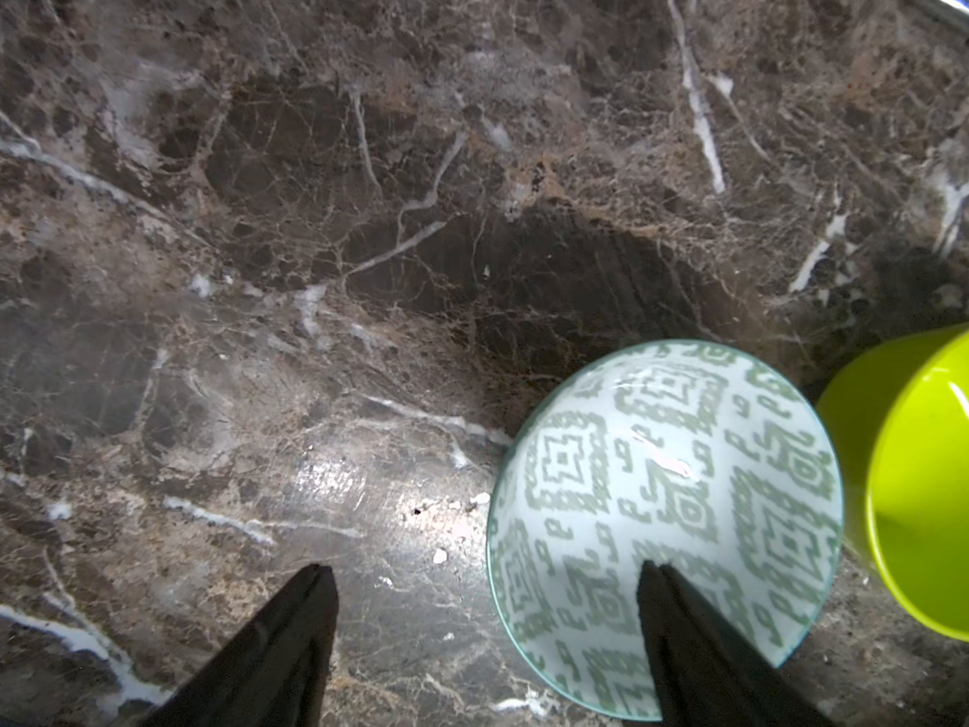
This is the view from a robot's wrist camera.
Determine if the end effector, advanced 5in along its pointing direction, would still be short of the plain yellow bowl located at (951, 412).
No.
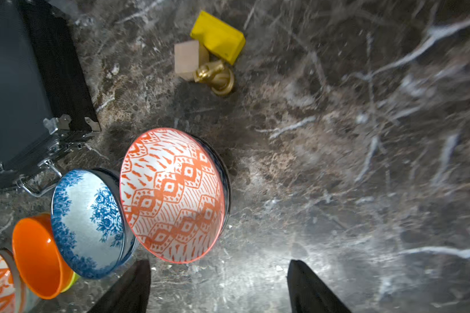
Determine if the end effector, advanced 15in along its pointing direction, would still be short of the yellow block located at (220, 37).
No.
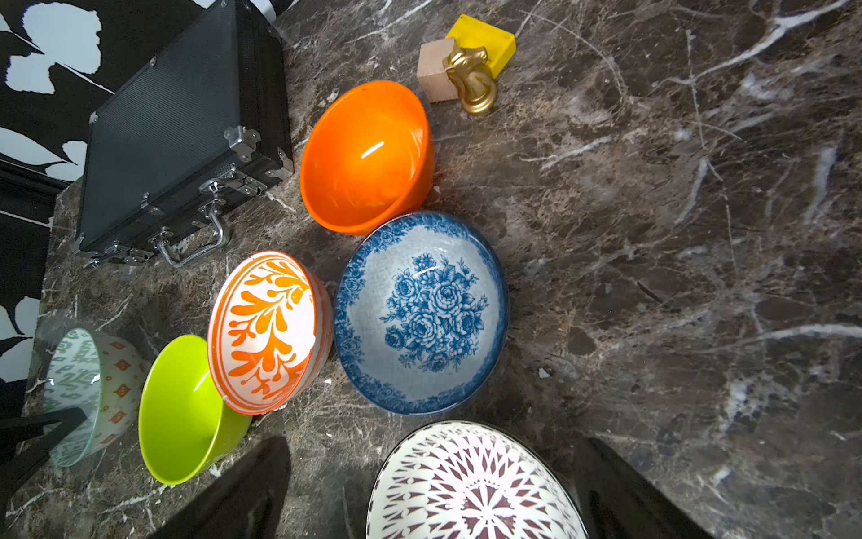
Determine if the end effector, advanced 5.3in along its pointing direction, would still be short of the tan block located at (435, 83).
Yes.
